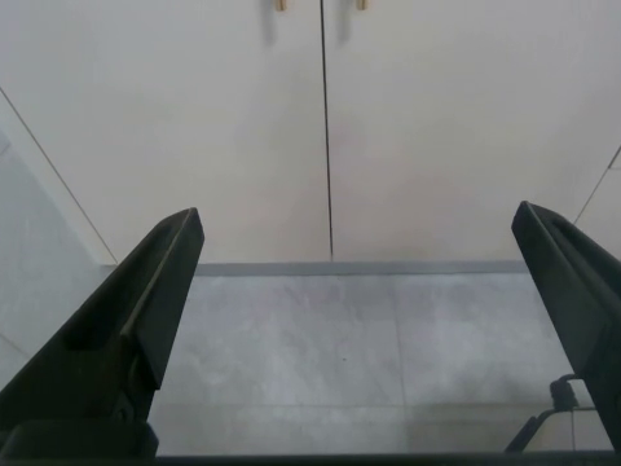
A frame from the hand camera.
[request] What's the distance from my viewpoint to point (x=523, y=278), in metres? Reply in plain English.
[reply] Measured from the camera, point (x=523, y=278) is 0.866 m away.
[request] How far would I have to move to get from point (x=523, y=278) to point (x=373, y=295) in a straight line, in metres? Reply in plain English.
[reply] Between point (x=523, y=278) and point (x=373, y=295), the distance is 0.323 m.
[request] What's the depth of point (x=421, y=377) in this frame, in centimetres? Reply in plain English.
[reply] The distance from the camera to point (x=421, y=377) is 74.6 cm.
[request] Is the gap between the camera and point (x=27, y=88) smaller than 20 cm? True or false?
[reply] False
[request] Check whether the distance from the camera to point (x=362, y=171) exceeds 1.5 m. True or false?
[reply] False
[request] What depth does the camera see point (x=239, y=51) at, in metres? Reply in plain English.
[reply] In this image, the depth of point (x=239, y=51) is roughly 0.471 m.
